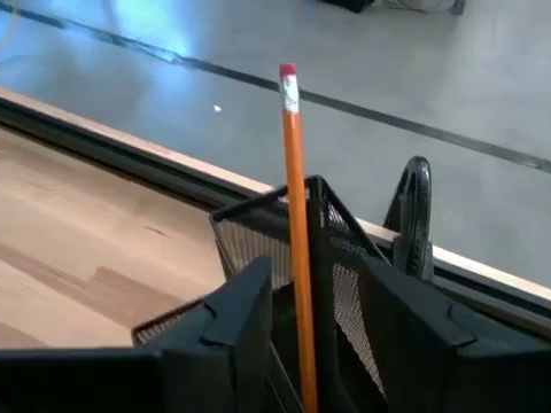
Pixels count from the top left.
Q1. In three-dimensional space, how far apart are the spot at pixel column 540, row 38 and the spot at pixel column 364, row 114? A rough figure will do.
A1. 60 inches

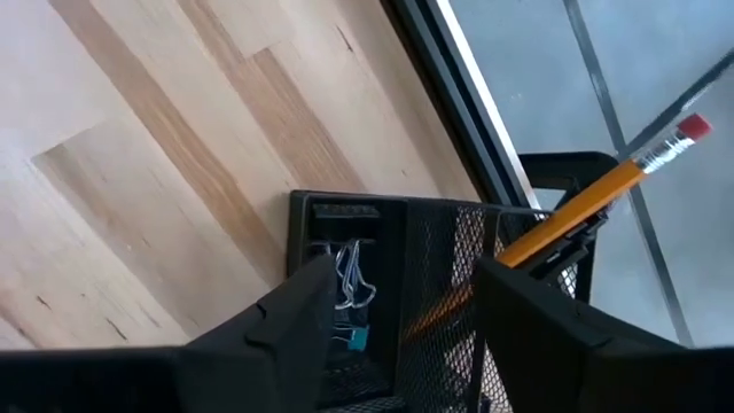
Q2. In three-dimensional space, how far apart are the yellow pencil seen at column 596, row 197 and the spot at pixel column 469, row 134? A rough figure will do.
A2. 4 inches

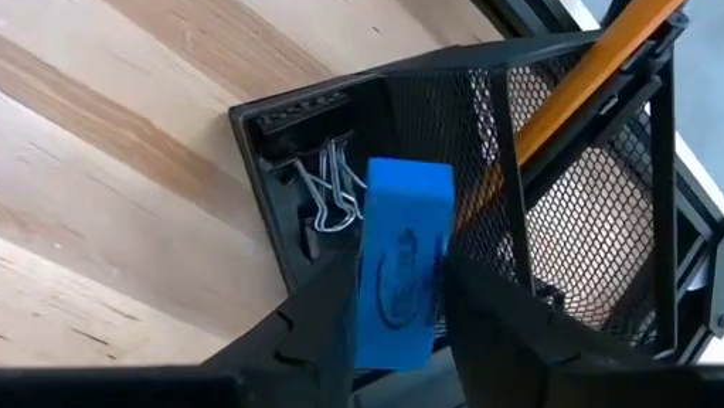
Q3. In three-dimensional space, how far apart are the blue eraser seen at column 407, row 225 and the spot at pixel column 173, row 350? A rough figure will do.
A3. 5 inches

